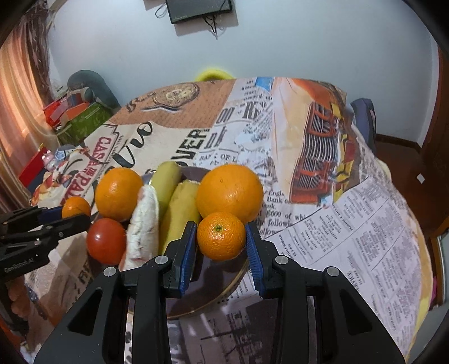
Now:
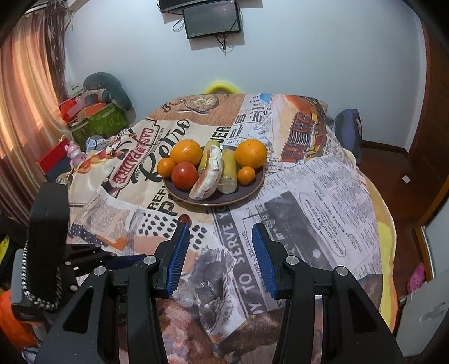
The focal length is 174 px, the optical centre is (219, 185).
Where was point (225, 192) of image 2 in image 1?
hidden
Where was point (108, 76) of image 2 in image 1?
[91, 74]
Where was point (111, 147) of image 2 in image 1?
[58, 171]
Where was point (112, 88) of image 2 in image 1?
[95, 85]
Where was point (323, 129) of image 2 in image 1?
[349, 129]
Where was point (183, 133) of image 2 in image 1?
[141, 144]
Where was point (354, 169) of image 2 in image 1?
[403, 208]
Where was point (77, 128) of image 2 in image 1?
[61, 132]
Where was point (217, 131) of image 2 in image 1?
[189, 137]
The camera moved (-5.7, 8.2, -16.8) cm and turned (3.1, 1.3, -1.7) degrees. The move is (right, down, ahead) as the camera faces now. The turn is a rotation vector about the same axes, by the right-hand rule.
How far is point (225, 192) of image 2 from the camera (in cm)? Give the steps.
Same point in image 1: hidden, so can't triangulate
Estimated depth ≈ 29.8 cm
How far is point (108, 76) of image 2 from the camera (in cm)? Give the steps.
Same point in image 1: (91, 74)
Lens distortion: too large to triangulate
Estimated depth ≈ 110.9 cm
